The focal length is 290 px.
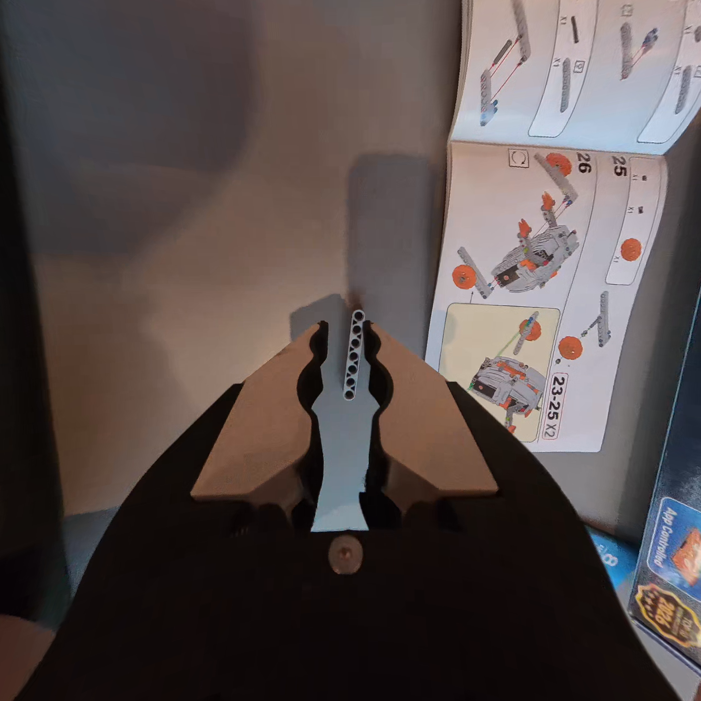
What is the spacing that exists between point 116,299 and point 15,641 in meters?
0.226

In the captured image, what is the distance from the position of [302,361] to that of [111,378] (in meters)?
0.148

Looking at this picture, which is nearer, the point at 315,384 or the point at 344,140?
the point at 315,384

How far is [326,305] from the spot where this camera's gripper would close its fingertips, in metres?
0.030

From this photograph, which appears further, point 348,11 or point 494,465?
point 348,11

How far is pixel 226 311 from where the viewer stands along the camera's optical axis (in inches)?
6.87

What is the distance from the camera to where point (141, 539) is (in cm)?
5.6

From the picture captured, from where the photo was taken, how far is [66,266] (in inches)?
6.50

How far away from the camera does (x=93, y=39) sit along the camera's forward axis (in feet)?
0.480

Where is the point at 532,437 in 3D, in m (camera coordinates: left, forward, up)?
(-0.122, 0.197, -0.058)

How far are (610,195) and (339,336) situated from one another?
6.75 inches

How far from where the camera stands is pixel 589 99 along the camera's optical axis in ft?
0.484

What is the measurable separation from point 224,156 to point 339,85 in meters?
0.071

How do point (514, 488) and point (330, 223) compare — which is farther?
point (330, 223)

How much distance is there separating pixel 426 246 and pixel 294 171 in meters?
0.085

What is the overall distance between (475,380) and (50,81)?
281 millimetres

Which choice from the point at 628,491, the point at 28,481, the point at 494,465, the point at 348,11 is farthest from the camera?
the point at 628,491

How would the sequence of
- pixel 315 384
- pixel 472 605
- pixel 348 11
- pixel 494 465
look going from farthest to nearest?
pixel 348 11 > pixel 315 384 > pixel 494 465 > pixel 472 605

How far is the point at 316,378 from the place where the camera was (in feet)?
0.359

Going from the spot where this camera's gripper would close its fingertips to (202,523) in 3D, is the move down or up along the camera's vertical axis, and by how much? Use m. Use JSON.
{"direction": "down", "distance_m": 0.048}

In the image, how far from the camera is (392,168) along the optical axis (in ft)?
0.539

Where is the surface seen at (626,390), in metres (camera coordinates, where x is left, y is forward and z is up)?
(-0.184, 0.196, -0.027)

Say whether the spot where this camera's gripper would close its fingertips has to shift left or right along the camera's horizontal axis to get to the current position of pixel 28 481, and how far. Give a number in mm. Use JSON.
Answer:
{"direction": "left", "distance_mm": 189}

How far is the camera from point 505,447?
0.241 ft

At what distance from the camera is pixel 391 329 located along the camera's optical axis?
0.181m

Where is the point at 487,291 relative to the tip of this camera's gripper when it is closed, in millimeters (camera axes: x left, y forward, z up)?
(-83, 21, 22)

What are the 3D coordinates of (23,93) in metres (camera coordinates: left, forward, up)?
(0.166, 0.149, 0.130)
